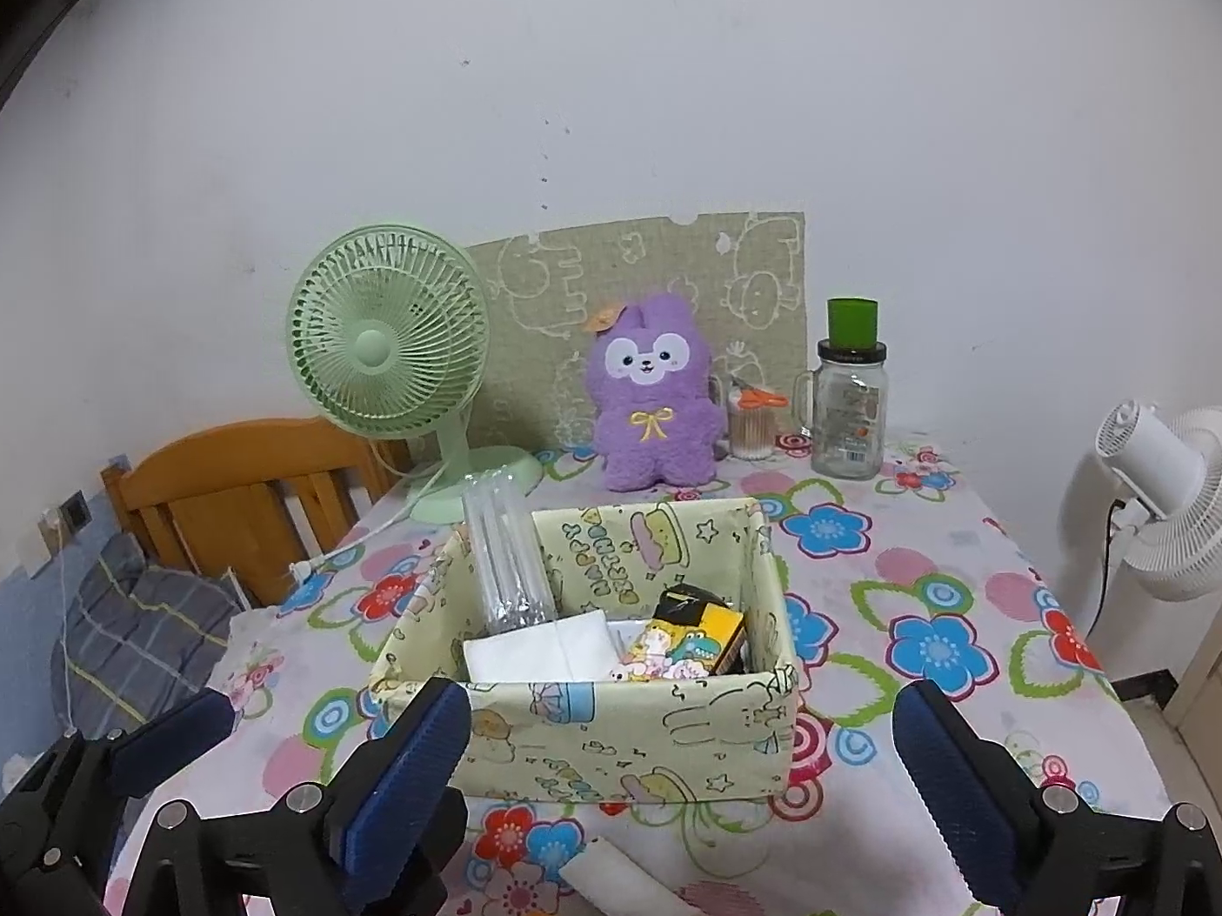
Query: Lowering the maximum range of a depth filter until one of the purple plush toy or the white roll is dropped, which goes first?
Result: the purple plush toy
Query: If the camera's near clipping plane were pushed steadily outward, which of the purple plush toy or the white roll would get clipped first?
Result: the white roll
Query: If the purple plush toy and the white roll were each laid flat in a case, which would need the shorter case, the white roll or the purple plush toy?
Result: the white roll
Query: Would recording the width of the purple plush toy in place of the width of the white roll overestimate or underestimate the true width of the white roll?
Result: overestimate
